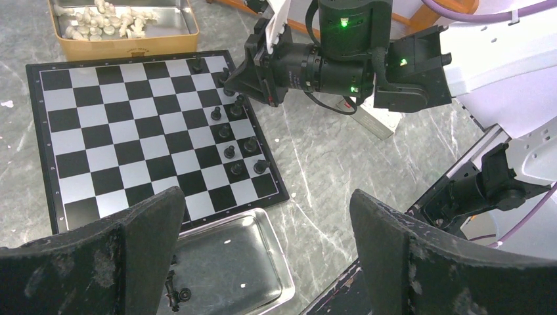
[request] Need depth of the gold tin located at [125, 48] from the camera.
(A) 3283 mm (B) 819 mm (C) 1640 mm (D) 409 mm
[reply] D
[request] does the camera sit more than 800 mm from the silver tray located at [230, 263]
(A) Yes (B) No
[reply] B
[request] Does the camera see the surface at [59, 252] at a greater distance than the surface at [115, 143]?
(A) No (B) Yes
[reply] A
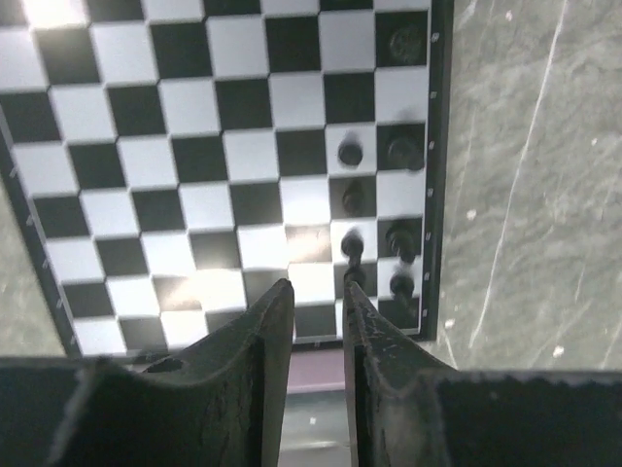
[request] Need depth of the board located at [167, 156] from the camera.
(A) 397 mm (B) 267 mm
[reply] B
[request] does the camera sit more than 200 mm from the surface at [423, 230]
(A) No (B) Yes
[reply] B
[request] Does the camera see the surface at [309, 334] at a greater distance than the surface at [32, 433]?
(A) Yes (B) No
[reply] A
